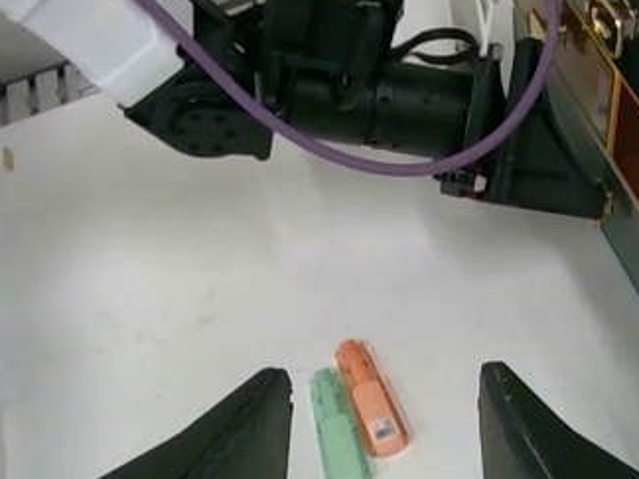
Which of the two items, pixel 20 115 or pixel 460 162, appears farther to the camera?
pixel 20 115

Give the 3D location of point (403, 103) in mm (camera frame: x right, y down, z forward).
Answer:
(48, -76, 439)

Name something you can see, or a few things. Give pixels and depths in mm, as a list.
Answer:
- green highlighter (340, 430): 491 mm

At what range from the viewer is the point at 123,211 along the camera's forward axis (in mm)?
654

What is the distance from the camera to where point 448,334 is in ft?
1.715

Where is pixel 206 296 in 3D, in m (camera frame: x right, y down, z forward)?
(-0.082, 0.043, 0.587)

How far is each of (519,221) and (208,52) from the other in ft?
0.852

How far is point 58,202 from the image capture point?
0.677 meters

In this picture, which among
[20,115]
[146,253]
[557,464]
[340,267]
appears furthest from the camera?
[20,115]

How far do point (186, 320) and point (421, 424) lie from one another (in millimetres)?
193

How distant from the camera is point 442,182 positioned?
478 mm

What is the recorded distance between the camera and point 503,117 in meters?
0.443

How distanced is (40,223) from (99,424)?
0.201 meters

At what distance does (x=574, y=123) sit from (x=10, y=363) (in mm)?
440

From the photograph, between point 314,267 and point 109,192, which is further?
point 109,192

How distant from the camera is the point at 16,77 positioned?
81.3cm

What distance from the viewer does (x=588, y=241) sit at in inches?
21.17

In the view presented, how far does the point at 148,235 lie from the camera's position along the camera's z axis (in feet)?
2.080
